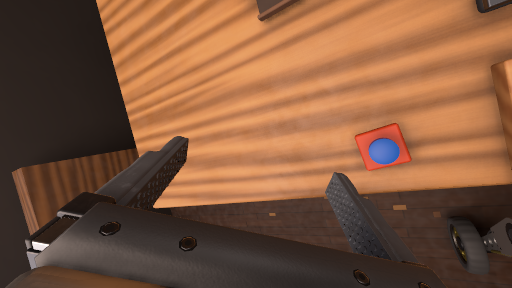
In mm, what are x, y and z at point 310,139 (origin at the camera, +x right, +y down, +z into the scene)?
(98, -8, 359)

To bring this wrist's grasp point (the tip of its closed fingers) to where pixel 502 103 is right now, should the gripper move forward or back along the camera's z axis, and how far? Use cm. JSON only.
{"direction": "forward", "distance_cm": 8.4}

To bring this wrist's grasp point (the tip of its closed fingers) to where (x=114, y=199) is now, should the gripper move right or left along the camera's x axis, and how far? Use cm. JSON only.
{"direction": "left", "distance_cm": 5.6}

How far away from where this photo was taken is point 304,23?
334 mm

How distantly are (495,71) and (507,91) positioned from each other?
0.03 meters

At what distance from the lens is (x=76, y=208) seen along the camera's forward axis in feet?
0.22

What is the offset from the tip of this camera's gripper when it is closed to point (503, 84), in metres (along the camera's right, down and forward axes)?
(0.280, -0.085, 0.076)

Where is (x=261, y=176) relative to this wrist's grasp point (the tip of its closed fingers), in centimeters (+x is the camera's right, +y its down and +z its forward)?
(0.8, 5.1, 26.6)

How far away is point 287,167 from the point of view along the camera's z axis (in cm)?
38.7

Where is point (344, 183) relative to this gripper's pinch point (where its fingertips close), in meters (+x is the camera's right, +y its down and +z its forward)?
(0.058, 0.010, -0.014)

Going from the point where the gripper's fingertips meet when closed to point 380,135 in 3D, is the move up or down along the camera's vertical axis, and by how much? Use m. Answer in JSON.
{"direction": "up", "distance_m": 0.030}

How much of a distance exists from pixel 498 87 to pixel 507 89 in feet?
0.05

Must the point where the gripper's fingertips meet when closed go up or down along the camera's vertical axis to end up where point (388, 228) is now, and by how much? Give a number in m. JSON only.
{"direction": "down", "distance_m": 0.026}

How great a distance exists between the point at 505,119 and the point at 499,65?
64 millimetres

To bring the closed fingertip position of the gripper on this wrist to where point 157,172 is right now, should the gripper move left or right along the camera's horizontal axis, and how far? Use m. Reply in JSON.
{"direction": "left", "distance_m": 0.053}

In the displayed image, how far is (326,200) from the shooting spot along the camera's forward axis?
3.757 feet

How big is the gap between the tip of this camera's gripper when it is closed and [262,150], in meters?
0.26

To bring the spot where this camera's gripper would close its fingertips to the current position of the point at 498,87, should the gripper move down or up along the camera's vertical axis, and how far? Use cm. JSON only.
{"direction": "up", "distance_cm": 8.4}

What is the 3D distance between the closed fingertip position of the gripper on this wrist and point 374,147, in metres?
0.20

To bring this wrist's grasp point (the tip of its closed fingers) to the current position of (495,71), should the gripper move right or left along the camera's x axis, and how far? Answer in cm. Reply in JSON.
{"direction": "right", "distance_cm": 28.1}
